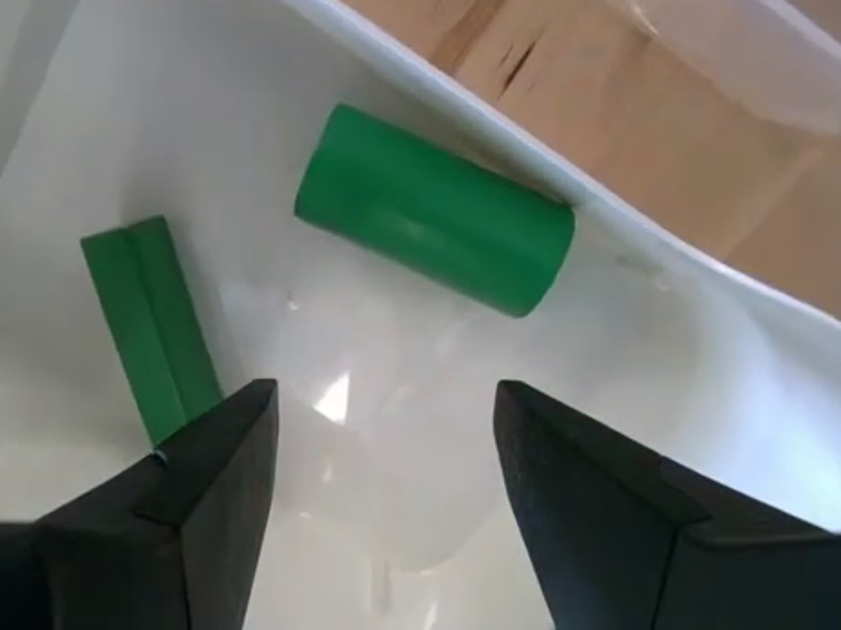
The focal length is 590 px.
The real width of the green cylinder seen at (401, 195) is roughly 2.7 cm.
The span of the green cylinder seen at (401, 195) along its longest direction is 6.1 cm.
